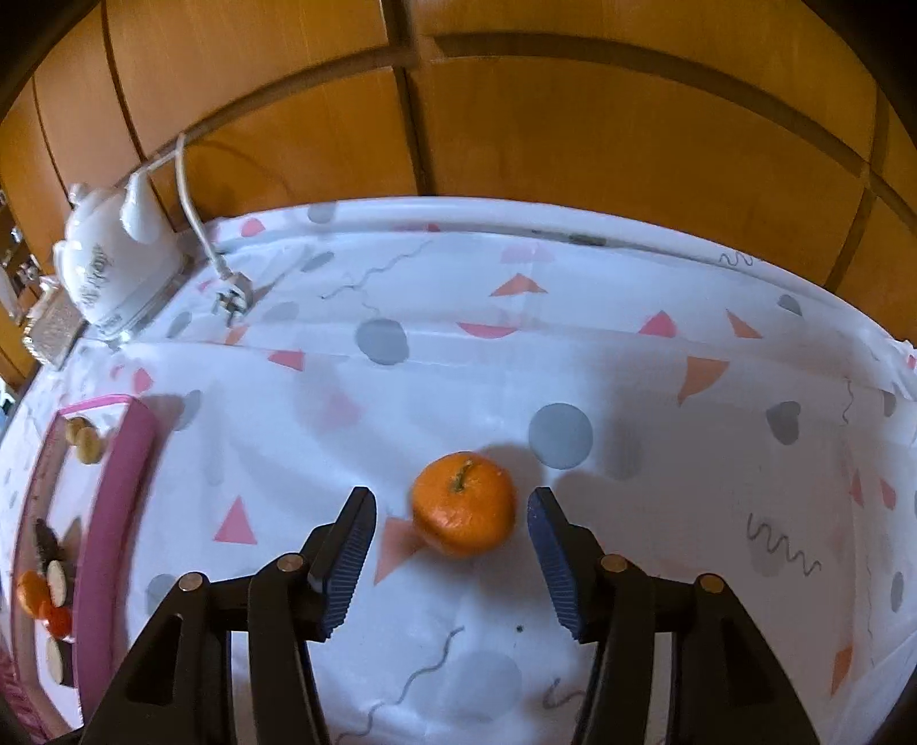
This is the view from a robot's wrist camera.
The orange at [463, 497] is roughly 3.6 centimetres across.
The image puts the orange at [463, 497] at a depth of 11.3 centimetres.
